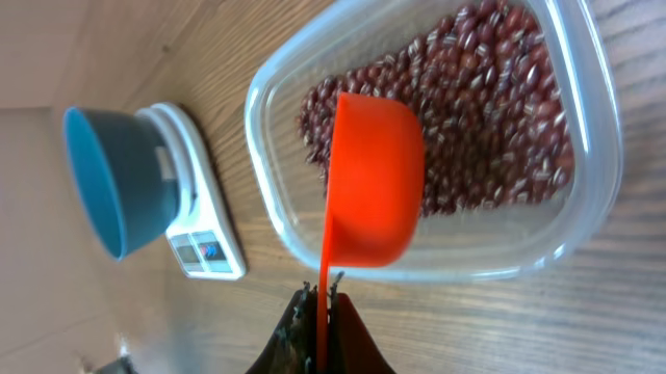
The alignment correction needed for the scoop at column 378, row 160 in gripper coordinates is 0.014 m right and 0.036 m up.
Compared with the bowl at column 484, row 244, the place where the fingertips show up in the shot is lower.
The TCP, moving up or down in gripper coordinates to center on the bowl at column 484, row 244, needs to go 0.040 m down.
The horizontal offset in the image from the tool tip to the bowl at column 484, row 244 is 0.088 m right.
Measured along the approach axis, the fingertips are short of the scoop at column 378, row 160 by 0.023 m.
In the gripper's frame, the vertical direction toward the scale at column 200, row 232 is down.
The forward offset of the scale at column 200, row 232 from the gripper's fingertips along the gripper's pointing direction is 0.263 m.
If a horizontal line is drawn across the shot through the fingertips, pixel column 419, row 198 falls above it.
